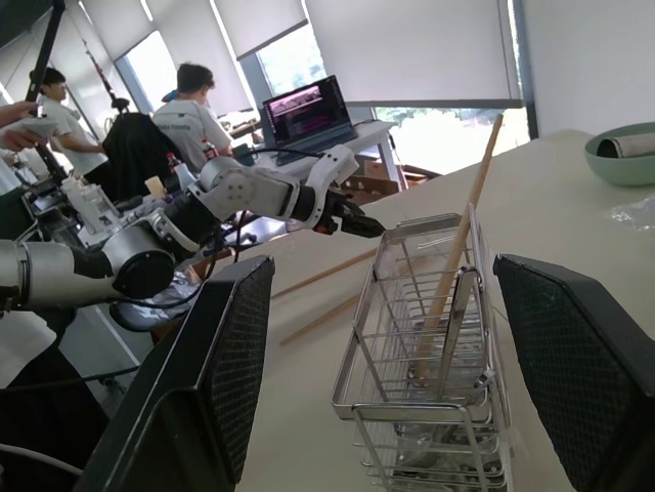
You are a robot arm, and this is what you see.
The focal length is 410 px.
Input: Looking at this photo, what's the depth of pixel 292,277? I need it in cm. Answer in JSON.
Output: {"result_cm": 64}
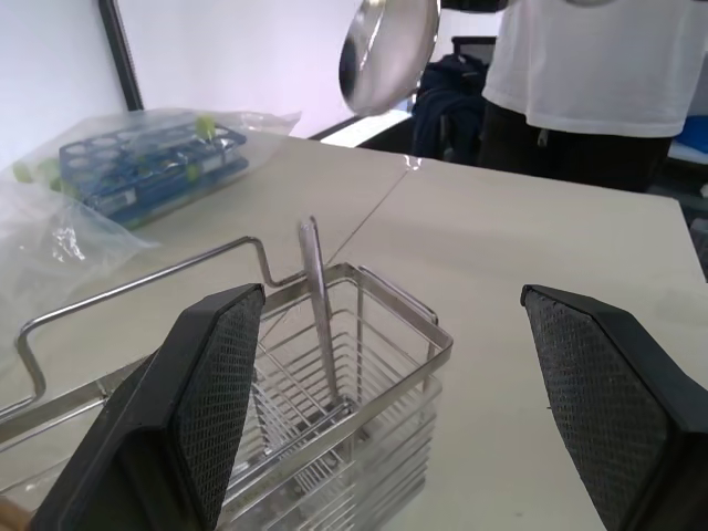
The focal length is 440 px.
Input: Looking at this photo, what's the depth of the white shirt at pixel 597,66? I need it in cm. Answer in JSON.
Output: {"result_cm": 71}
